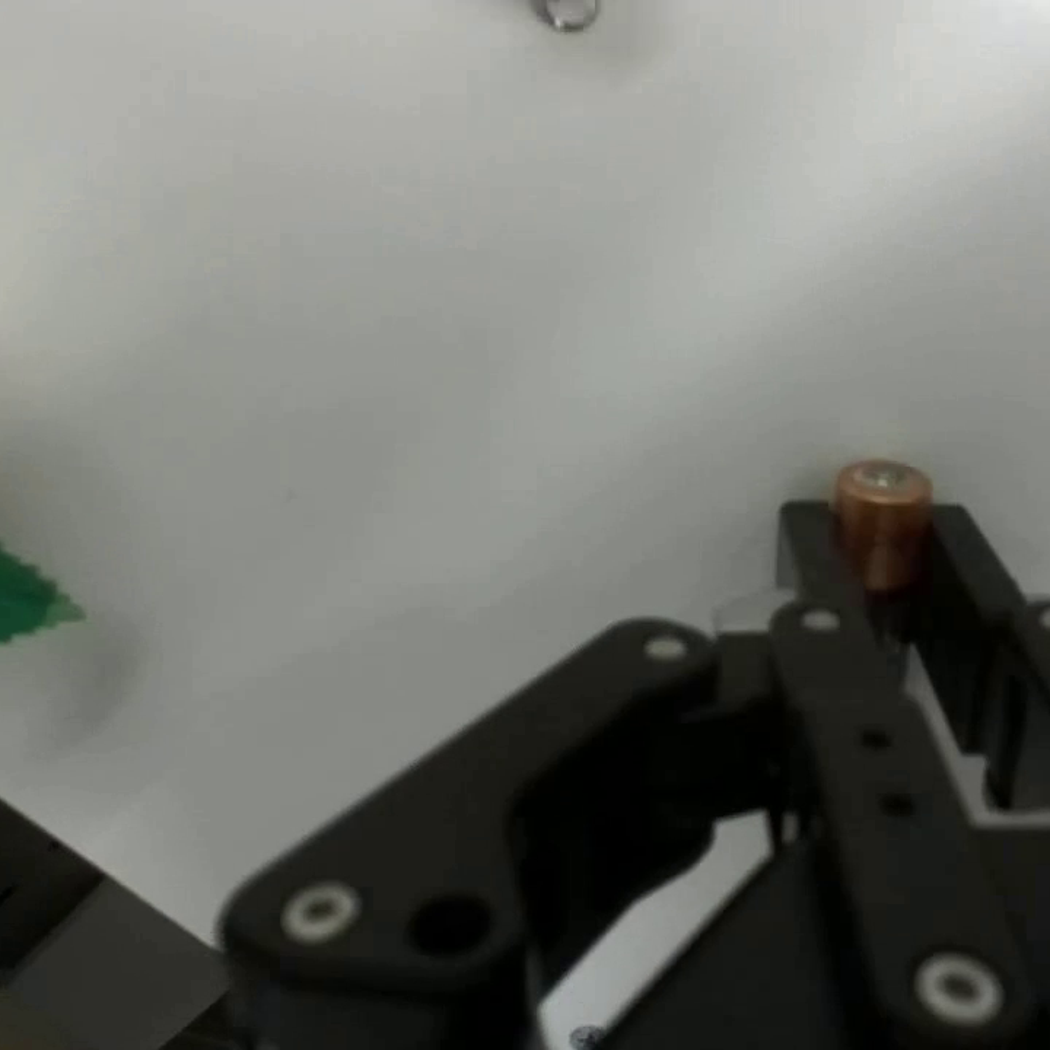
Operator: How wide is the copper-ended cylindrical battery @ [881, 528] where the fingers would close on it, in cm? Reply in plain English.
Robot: Edge to edge, the copper-ended cylindrical battery @ [881, 528] spans 1.3 cm.
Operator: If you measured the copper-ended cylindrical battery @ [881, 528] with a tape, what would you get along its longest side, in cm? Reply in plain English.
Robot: From one end to the other, the copper-ended cylindrical battery @ [881, 528] is roughly 1.9 cm.
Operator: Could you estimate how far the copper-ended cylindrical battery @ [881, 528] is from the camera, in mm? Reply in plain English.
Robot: The range from the camera to the copper-ended cylindrical battery @ [881, 528] is 153 mm.
